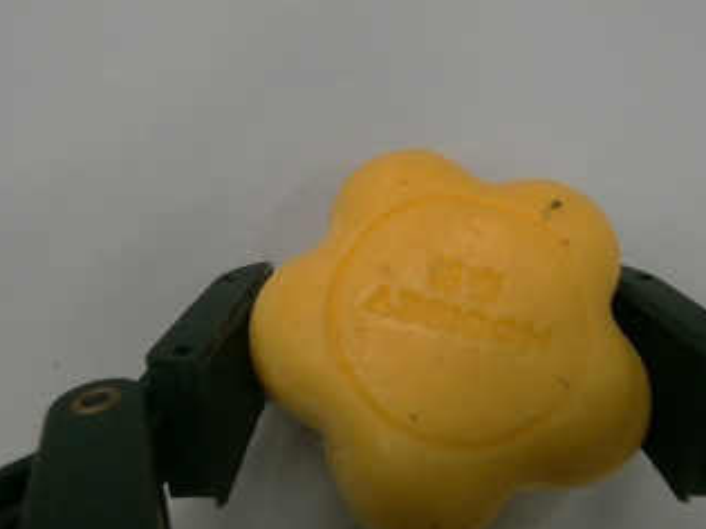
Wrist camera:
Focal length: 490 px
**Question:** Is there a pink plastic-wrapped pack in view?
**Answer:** no

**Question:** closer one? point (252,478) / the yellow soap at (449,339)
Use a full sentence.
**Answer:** Point (252,478) and the yellow soap at (449,339) differ in depth, and the closer of them is the yellow soap at (449,339).

